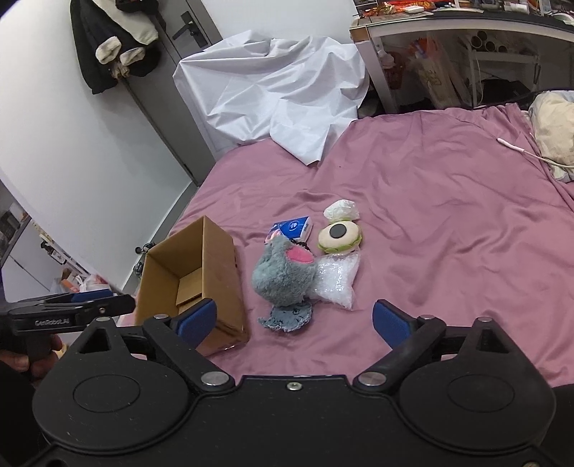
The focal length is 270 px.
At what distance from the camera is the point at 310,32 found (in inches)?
32.57

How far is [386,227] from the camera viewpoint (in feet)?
1.202

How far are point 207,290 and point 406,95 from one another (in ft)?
3.159

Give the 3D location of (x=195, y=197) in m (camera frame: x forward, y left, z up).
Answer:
(0.716, 0.277, 0.113)

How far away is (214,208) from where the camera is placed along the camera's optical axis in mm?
624

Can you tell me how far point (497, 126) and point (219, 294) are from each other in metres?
0.606

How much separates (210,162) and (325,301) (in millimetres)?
1517

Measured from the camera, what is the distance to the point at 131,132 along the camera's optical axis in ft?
4.425

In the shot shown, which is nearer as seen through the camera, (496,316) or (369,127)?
(496,316)

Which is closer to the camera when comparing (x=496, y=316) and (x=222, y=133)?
(x=496, y=316)

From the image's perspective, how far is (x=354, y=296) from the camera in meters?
0.314

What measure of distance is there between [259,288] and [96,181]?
4.674 ft

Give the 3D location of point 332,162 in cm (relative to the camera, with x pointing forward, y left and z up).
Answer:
(52.9, -8.0, 15.2)

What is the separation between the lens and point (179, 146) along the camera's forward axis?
159.0 centimetres

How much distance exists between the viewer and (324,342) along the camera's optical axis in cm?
30.3

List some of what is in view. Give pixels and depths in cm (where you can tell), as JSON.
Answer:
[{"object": "empty box", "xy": [201, 265]}, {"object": "bubble bag", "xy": [337, 278], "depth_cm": 32.7}, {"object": "bed", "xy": [447, 215], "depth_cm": 33.4}]

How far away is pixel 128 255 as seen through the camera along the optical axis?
4.562 feet

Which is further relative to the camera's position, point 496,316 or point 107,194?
point 107,194
